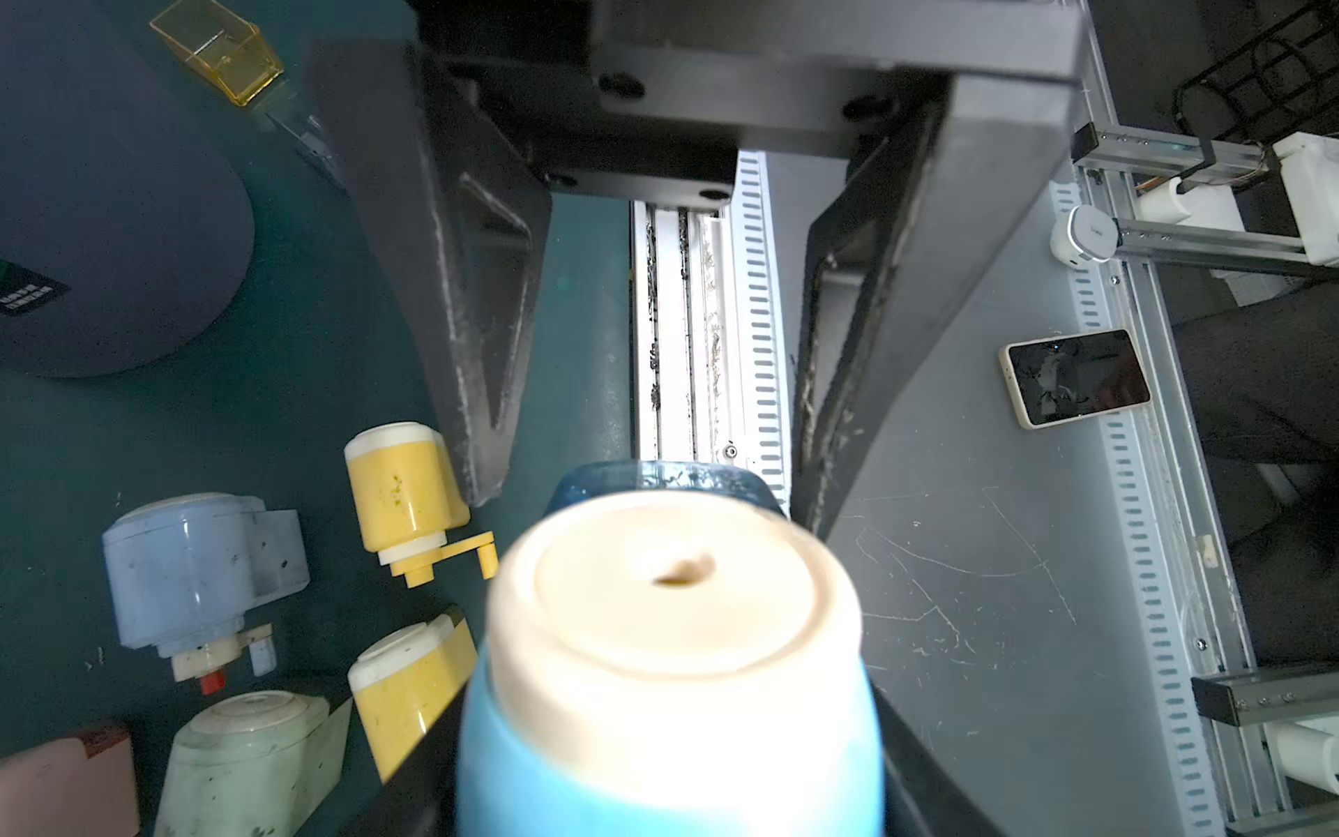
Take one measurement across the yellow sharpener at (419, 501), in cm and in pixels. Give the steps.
Actual span: about 7.8 cm
Edge pixels: (402, 422), (433, 563)
Apparent span = sqrt((433 - 402)^2 + (563 - 422)^2) = 144 px
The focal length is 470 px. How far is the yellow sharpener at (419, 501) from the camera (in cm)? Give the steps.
Depth = focal length * actual span / apparent span = 470 * 7.8 / 144 = 25.5 cm
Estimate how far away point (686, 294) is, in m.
0.41
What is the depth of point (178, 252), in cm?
28.3
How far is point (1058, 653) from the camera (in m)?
0.40
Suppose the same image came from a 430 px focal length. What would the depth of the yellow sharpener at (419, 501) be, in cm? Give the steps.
Depth = focal length * actual span / apparent span = 430 * 7.8 / 144 = 23.3 cm
